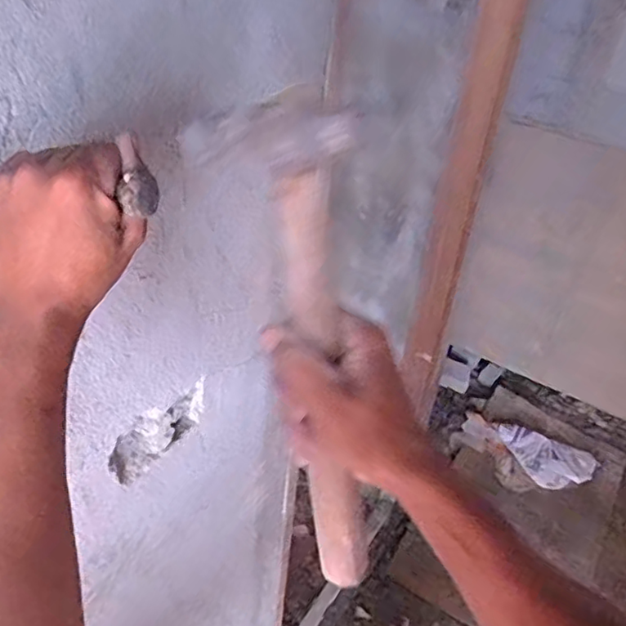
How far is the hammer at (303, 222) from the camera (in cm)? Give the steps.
Opposite edges: (205, 117), (360, 581)
Real span across the line of sight ≈ 29.9 cm
Span in pixels = √((360 - 205)² + (581 - 117)²) = 489 px
Focal length ≈ 590 px
Distance from the camera = focal length × real span / span in pixels = 590 × 29.9 / 489 = 36.1 cm
